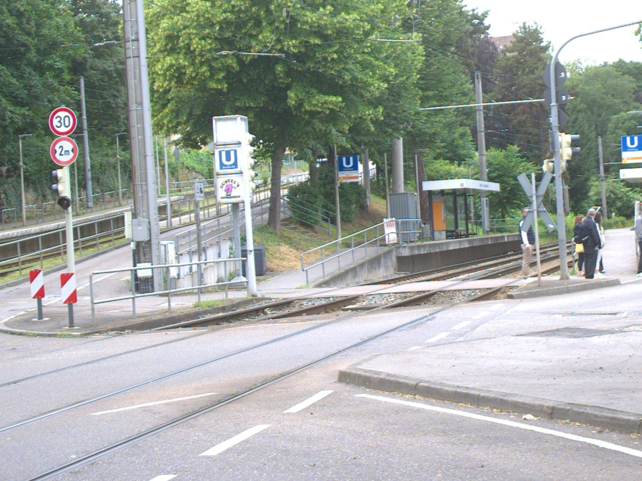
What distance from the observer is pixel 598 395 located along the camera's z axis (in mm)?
11862

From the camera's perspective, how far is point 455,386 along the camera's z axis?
1266cm

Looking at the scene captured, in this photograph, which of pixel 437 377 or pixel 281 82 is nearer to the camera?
pixel 437 377

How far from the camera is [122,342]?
22463 millimetres

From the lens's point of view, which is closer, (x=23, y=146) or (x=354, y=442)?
(x=354, y=442)

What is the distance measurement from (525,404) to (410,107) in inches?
1794

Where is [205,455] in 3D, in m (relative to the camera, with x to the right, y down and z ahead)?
(-0.78, 1.45, 10.10)

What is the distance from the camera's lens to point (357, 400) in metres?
13.0

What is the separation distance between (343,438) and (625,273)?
1150 inches

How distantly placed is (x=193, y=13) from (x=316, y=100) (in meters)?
4.73

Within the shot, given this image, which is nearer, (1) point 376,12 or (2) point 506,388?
(2) point 506,388

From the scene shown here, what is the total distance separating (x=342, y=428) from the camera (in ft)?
36.7

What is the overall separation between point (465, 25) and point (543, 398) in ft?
210

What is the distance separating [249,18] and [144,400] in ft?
111

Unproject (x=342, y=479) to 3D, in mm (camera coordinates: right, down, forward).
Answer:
(129, 1431, 9016)

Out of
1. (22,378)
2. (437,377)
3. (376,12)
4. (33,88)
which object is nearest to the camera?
(437,377)

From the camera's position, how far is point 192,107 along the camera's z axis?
158 feet

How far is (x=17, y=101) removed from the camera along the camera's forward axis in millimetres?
69620

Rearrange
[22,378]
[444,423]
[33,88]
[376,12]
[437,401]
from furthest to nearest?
[33,88]
[376,12]
[22,378]
[437,401]
[444,423]

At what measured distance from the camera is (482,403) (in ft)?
39.2

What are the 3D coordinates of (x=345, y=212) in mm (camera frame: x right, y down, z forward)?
(1046, -1211, 64233)

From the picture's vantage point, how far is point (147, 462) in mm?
9962

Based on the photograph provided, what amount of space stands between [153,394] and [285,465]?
5.33m
